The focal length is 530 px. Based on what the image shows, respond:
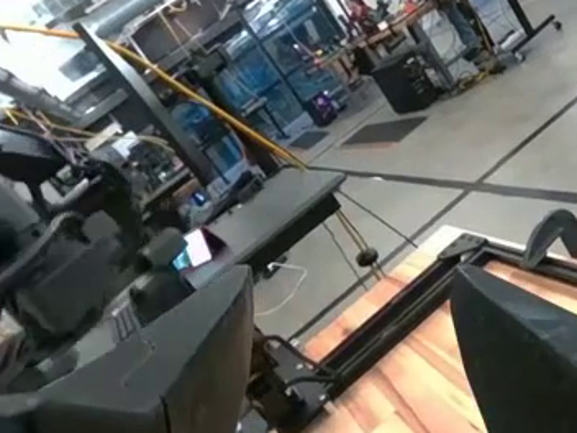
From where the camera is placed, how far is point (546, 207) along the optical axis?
2.453 metres

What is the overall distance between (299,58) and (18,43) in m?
2.542

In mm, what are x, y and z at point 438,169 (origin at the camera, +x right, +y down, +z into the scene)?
(1064, -330, 3683)

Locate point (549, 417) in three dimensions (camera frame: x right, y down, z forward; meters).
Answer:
(0.035, 0.027, 0.070)

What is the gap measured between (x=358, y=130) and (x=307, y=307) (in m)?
3.353

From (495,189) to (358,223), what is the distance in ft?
3.675

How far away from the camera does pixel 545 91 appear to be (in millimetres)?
3668

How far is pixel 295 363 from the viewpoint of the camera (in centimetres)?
79.3

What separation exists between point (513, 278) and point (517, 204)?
84.20 inches

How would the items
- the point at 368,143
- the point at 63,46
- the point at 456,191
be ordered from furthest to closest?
1. the point at 368,143
2. the point at 63,46
3. the point at 456,191

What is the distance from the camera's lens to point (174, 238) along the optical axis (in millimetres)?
398

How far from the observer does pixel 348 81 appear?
5.457 meters

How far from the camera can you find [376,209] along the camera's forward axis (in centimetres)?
383.7

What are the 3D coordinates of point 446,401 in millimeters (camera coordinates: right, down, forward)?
(179, 207, 594)

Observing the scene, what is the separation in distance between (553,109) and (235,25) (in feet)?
10.260

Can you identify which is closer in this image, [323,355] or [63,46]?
[323,355]

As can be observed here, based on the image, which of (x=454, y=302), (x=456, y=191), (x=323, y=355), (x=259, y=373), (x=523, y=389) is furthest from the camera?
(x=456, y=191)

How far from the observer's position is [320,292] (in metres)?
3.168

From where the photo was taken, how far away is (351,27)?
201.91 inches

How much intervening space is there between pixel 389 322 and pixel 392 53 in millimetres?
4876

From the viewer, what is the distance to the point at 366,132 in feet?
19.336

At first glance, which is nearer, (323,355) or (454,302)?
(454,302)

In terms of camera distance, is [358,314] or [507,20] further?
[507,20]
